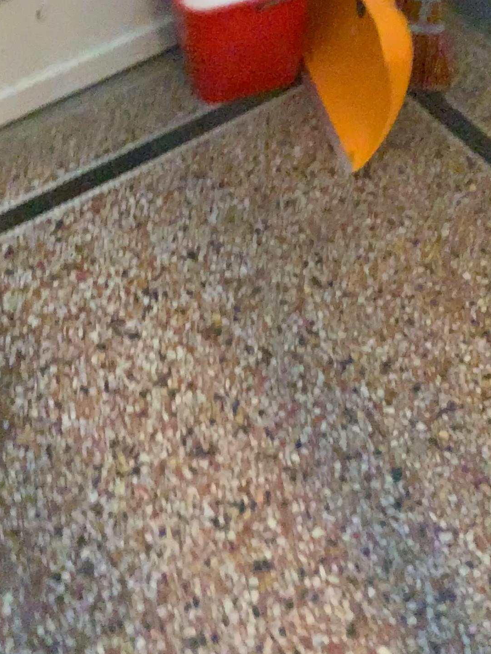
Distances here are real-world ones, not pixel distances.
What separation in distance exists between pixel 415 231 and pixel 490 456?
482mm

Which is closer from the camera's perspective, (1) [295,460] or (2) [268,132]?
(1) [295,460]

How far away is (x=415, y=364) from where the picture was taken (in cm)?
130

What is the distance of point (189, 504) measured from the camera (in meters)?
1.19

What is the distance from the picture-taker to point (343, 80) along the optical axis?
1.55 m

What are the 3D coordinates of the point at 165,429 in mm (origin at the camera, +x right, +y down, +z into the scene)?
(-137, 176, 1259)

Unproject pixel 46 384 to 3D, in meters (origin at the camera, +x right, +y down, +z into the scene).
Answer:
(-0.36, 0.10, 1.31)

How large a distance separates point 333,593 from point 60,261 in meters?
0.81

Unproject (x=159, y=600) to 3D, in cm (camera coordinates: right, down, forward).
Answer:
(-13, 42, 112)

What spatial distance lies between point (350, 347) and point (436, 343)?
6.2 inches

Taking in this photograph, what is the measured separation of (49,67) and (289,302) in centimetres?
76

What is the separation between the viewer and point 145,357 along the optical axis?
133cm

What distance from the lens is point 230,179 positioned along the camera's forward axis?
5.04 feet

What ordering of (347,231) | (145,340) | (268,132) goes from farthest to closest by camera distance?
(268,132) → (347,231) → (145,340)

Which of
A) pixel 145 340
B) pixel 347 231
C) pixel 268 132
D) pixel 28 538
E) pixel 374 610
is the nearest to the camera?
pixel 374 610

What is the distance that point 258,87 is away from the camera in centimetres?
161

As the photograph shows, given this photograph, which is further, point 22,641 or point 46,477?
point 46,477

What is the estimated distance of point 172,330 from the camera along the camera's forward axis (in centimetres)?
136

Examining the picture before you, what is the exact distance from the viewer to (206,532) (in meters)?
1.17

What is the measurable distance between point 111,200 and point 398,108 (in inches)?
26.7

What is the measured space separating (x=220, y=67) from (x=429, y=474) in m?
0.95

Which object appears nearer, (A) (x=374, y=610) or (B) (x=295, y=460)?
(A) (x=374, y=610)

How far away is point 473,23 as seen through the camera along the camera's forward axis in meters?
1.69
